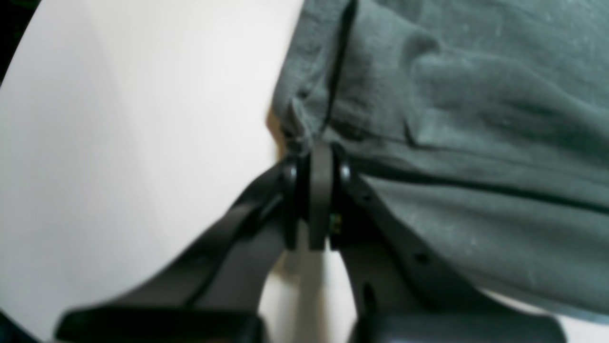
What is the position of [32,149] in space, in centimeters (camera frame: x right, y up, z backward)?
(-14.8, 1.3, -13.5)

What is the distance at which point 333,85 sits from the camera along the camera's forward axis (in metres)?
0.134

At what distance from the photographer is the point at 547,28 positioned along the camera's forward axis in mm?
140

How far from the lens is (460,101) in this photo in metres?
0.134

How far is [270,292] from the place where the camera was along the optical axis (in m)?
0.123

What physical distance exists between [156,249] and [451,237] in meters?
0.144

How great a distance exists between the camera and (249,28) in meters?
0.139

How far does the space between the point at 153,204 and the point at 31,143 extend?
0.078 meters

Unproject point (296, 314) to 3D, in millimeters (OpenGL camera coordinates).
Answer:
(-6, -65, -121)

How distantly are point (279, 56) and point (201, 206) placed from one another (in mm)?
87

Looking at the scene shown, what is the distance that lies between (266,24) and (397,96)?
0.080 m

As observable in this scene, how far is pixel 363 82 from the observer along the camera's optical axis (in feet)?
0.427

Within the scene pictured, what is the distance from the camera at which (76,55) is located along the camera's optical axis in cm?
14.0

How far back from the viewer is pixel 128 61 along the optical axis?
0.139 m

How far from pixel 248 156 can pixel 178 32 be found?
8.1 cm

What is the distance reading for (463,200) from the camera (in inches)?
5.00

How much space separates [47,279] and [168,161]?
0.084m

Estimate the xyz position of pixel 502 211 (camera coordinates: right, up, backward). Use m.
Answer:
(0.095, -0.018, -0.126)
